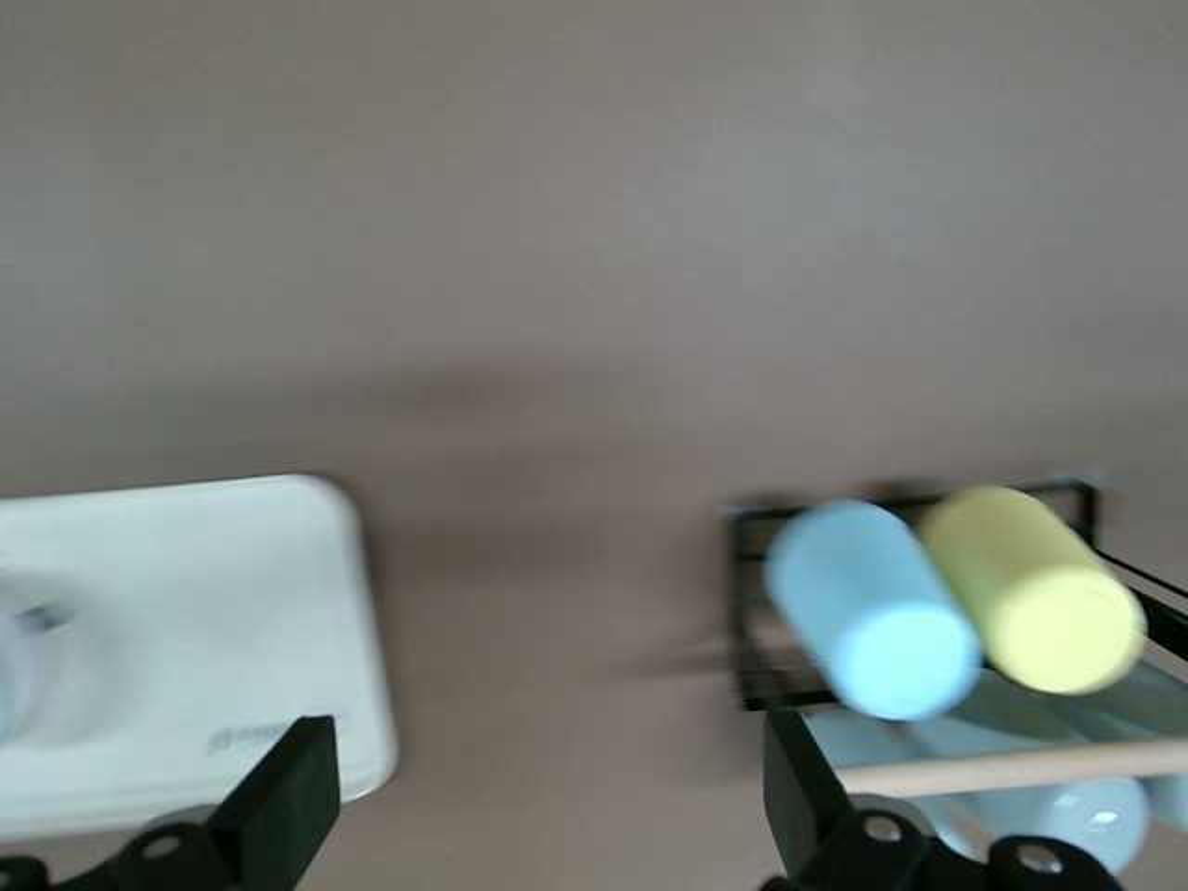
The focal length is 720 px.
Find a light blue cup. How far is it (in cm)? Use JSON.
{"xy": [856, 585], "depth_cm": 31.8}
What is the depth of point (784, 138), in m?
0.396
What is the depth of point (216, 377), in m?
0.415
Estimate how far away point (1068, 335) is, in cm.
42.6
